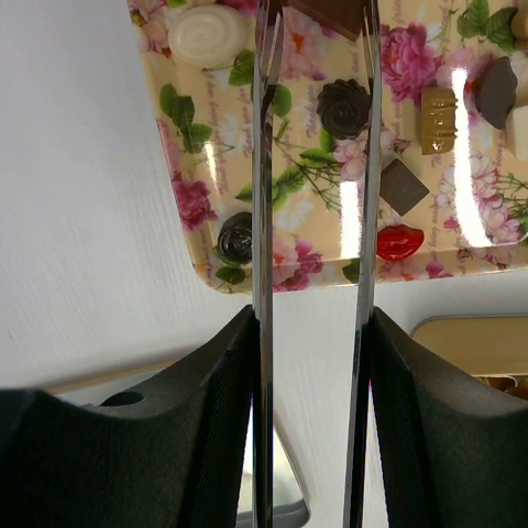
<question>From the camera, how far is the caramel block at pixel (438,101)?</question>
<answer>Its depth is about 20.5 cm.</answer>
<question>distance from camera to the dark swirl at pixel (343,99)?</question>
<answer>The dark swirl at pixel (343,99) sits about 20.7 cm away.</answer>
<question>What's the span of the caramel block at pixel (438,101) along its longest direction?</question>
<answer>Approximately 3.1 cm.</answer>
